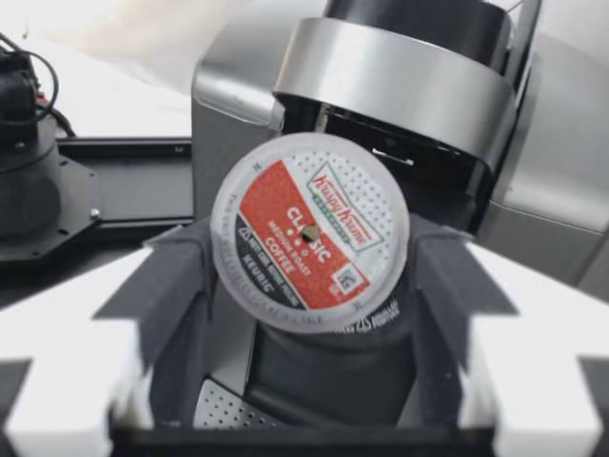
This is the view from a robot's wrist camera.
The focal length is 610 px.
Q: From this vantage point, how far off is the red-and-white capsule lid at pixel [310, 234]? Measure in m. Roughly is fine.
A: That's 0.12 m.
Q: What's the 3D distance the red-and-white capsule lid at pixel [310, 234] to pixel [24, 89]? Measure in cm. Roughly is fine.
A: Straight line: 50 cm.
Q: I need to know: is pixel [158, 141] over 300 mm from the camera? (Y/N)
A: Y
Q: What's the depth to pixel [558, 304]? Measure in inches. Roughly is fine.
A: 3 in or so.
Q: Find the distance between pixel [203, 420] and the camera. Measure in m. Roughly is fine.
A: Roughly 0.45 m from the viewpoint.
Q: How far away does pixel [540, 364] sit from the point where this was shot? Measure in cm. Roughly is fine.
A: Maybe 6 cm.
